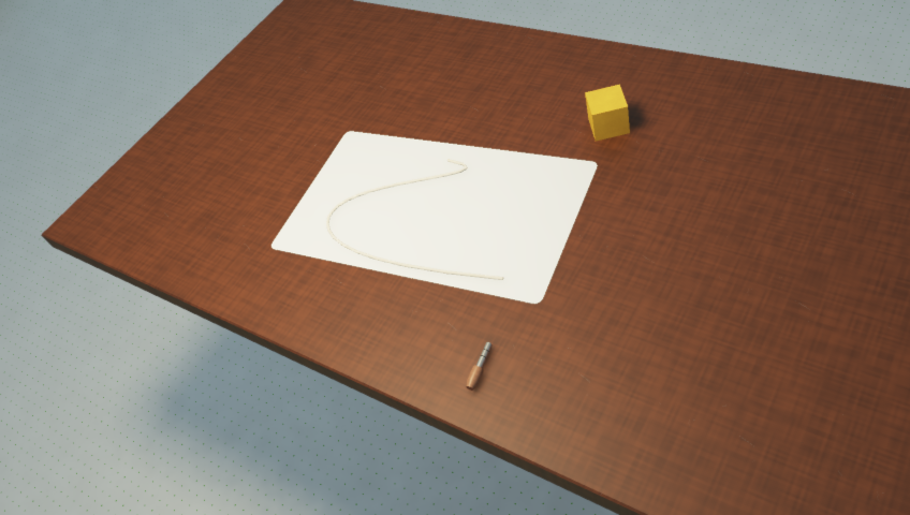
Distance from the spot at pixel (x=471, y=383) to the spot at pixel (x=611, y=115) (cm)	36.0
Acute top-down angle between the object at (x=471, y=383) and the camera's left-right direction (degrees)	67
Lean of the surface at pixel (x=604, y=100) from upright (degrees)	90
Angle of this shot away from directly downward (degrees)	41
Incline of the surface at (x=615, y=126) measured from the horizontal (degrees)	90
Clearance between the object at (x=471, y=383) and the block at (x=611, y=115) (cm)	29.8
